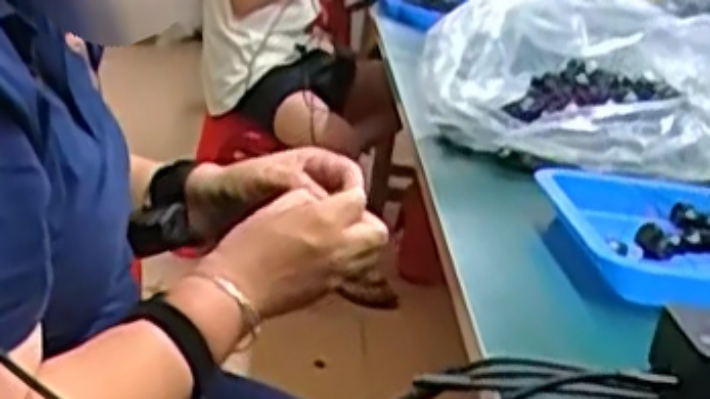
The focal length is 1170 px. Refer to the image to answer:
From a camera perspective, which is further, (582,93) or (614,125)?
(582,93)

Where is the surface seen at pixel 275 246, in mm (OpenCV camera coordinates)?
(-57, 33, 830)

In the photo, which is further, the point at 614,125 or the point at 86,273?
the point at 614,125

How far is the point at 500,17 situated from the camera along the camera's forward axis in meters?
1.228

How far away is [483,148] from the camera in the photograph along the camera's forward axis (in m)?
1.177

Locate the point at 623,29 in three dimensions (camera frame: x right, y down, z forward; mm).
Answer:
(271, -172, 1199)

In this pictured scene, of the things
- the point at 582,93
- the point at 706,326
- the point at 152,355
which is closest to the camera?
the point at 706,326

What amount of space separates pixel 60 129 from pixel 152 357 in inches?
6.27

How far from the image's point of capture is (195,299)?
777 mm

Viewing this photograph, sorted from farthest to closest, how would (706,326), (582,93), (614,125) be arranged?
(582,93) → (614,125) → (706,326)

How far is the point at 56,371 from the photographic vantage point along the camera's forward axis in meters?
0.740

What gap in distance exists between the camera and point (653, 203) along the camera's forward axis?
988mm

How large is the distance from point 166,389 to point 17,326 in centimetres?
13.3

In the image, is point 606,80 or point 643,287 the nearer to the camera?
point 643,287

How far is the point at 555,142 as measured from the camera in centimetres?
112.5

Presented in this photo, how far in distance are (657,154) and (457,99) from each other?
19.6 centimetres

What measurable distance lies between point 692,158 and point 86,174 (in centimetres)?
61.0

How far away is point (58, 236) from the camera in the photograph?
75.3 cm

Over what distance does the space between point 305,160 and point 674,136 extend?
385mm

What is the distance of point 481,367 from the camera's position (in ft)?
2.087

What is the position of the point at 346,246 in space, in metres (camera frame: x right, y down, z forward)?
(-0.006, 0.034, 0.851)

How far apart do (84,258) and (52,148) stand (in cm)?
11.6

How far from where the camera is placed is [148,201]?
41.44 inches
